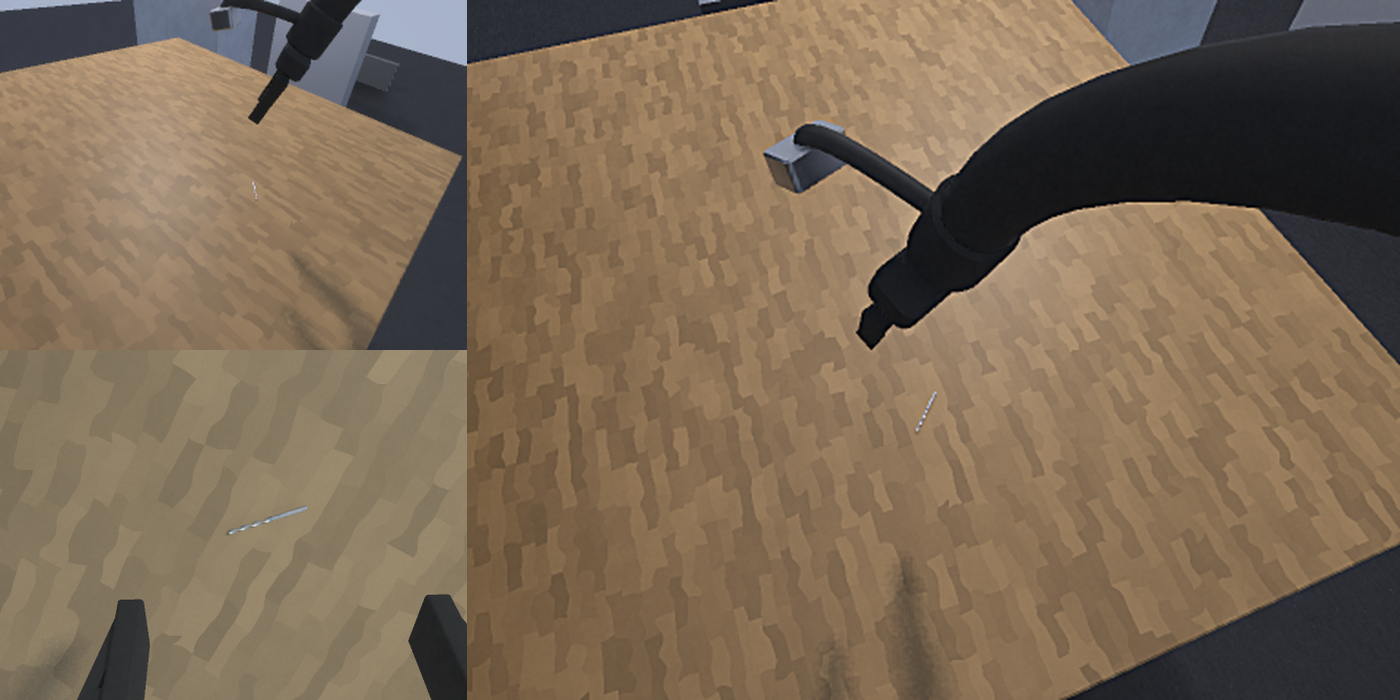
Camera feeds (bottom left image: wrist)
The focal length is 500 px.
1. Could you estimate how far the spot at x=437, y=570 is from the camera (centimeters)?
~30.2 centimeters
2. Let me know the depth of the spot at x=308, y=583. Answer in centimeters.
~30.5 centimeters
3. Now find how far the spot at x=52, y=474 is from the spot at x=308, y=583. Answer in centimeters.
~16.6 centimeters
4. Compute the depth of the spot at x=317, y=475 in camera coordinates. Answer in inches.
~11.3 inches
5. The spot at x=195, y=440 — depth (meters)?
~0.283 meters
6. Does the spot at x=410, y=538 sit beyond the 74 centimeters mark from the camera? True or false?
false
